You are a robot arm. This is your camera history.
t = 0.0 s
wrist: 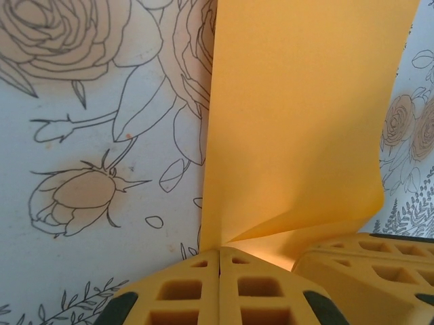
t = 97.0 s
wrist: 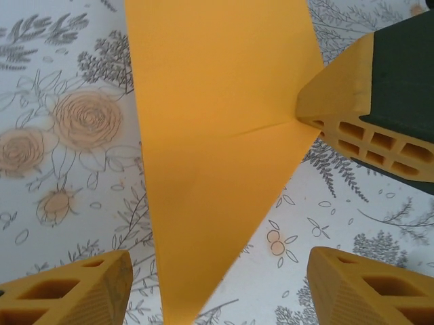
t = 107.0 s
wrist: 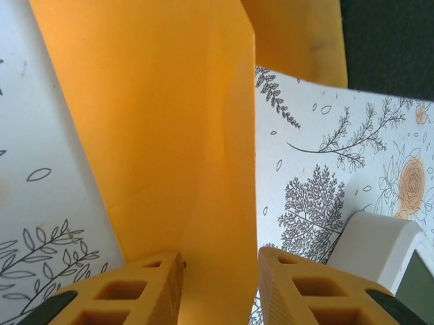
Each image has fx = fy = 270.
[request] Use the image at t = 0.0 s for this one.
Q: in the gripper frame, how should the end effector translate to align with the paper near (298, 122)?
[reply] right: 28 millimetres and up: 44 millimetres
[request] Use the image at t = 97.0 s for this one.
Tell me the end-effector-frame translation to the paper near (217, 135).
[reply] left: 1 millimetre, up: 30 millimetres and forward: 48 millimetres
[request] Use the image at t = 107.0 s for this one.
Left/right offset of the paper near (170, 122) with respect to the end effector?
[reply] left: 16 millimetres
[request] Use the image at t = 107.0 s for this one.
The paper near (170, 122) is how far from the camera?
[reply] ~86 millimetres
